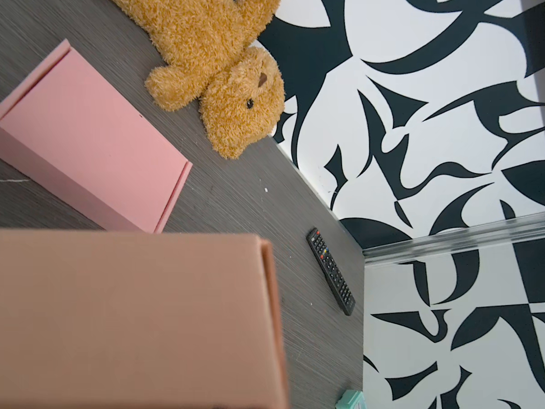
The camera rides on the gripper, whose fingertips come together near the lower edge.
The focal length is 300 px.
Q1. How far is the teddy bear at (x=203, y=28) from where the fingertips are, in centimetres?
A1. 40.2 centimetres.

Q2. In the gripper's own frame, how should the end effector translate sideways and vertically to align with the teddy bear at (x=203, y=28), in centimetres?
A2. 4.7 centimetres to the left and 12.5 centimetres up.

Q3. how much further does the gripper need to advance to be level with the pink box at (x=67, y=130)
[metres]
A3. 0.204 metres.

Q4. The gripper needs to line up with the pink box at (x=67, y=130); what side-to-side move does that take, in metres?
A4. 0.147 metres to the left.

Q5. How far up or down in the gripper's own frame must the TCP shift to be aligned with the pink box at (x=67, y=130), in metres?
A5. 0.041 metres up.

